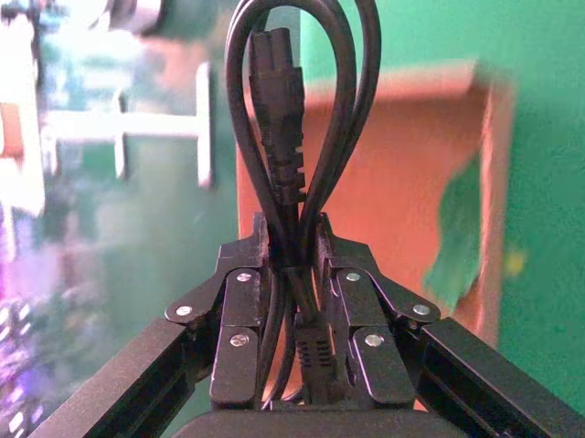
**Question:** Between the surface at (540, 123) and the surface at (419, 276), what's closest to the camera?
Options: the surface at (419, 276) | the surface at (540, 123)
**Answer:** the surface at (540, 123)

**Question:** Between the surface at (441, 294) and the surface at (182, 378), what's closest to the camera?
Options: the surface at (182, 378) | the surface at (441, 294)
**Answer:** the surface at (182, 378)

**Question:** Between the surface at (266, 218) and the surface at (466, 150), what's closest to the camera?
Options: the surface at (266, 218) | the surface at (466, 150)
**Answer:** the surface at (266, 218)

**Question:** Report the point-to-point distance between the surface at (419, 276) and the surface at (182, 378).
Options: 108 mm | 202 mm
**Answer:** 202 mm

**Question:** What's the as-the-crow-flies distance from the surface at (441, 294) to the surface at (419, 266)?
Options: 22 mm | 47 mm
**Answer:** 22 mm

**Question:** Find the distance between the surface at (419, 266) and the camera.
Options: 267 mm | 139 mm
**Answer:** 267 mm

